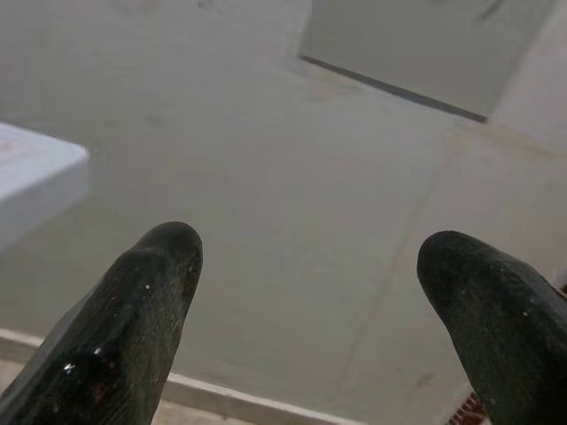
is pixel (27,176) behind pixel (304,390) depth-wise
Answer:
no
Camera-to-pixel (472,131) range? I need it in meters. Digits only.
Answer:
0.544
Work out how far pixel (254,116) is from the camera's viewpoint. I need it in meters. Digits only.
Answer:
0.555
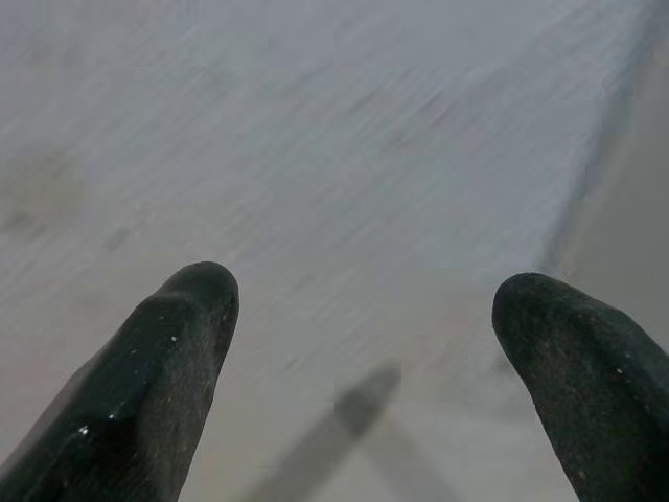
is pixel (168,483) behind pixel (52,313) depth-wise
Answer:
no
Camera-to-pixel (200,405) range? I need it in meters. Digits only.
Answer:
0.079
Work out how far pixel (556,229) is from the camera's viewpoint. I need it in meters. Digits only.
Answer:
0.131
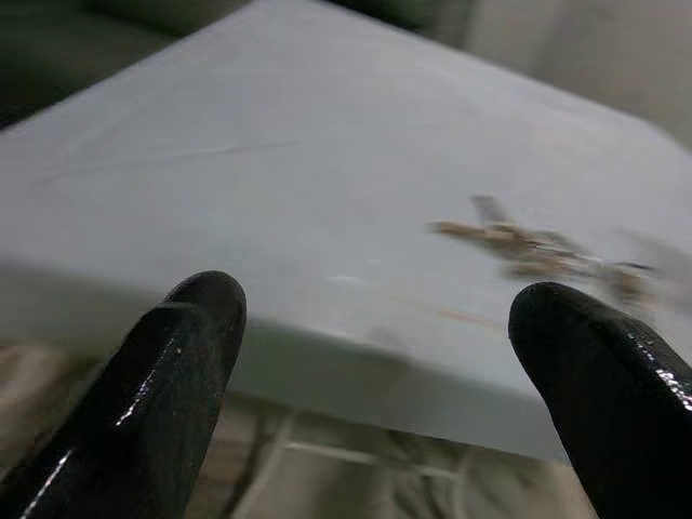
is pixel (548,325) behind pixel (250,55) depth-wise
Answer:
no
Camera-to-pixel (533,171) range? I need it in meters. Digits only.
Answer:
0.382
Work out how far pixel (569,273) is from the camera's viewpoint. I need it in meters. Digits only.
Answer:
0.249
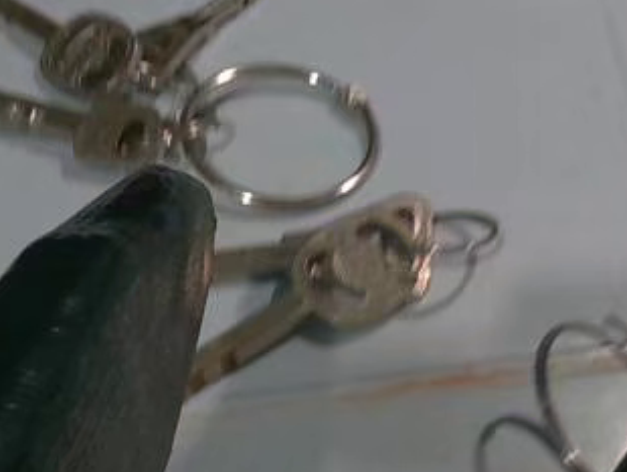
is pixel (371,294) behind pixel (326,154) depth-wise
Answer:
no
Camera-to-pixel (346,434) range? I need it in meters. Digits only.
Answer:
0.137
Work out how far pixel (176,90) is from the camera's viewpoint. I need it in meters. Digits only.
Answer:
0.188
